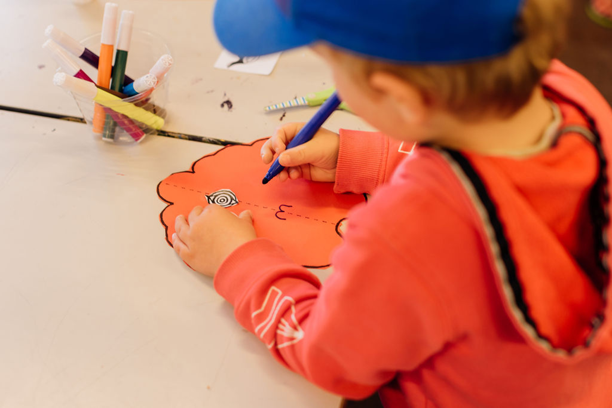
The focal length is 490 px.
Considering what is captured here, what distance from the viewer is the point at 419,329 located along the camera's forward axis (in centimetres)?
39

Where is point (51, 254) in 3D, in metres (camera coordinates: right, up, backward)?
(-0.31, -0.06, -0.60)

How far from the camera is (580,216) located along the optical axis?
403 millimetres

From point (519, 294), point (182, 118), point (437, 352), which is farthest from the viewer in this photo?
point (182, 118)

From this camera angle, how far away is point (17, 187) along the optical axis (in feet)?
2.18

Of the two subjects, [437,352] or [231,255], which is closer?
[437,352]

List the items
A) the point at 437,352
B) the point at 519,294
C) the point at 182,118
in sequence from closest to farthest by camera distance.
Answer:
1. the point at 519,294
2. the point at 437,352
3. the point at 182,118

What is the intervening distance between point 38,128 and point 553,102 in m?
0.69

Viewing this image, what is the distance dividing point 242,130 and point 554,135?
455mm

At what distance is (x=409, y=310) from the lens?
382 mm

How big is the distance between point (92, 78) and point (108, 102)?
4.4 inches

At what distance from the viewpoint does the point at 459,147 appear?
38cm

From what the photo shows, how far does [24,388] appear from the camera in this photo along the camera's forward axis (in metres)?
0.50

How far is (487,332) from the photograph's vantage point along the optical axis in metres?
0.40

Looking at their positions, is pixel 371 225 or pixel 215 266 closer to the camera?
pixel 371 225

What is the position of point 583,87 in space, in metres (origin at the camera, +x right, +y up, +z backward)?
(0.26, 0.11, -0.46)

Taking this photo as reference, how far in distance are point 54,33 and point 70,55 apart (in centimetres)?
8

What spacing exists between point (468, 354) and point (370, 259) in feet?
0.46

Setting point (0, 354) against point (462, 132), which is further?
point (0, 354)

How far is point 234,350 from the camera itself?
1.70 feet

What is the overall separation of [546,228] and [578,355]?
103mm

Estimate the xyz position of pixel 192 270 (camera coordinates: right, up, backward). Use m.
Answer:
(-0.14, -0.08, -0.58)

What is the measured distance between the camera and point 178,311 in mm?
548
